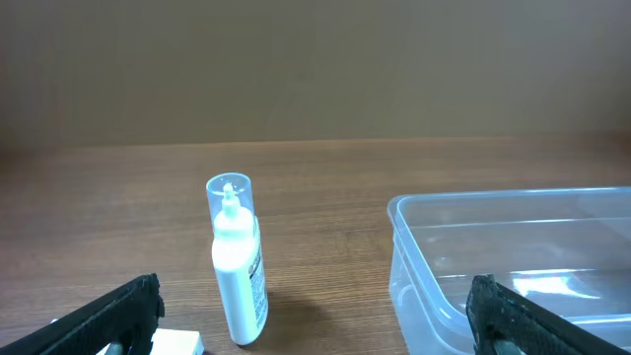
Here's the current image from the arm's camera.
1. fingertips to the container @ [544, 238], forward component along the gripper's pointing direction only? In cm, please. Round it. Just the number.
17
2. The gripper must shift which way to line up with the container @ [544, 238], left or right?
right
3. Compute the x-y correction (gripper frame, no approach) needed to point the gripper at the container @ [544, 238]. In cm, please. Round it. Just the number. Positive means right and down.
22, 11
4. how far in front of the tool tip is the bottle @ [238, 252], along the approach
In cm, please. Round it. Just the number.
9
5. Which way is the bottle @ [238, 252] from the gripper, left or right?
left
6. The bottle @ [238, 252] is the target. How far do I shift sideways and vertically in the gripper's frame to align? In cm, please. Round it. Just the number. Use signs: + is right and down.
-5, 6
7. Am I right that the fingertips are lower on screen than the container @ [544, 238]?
yes
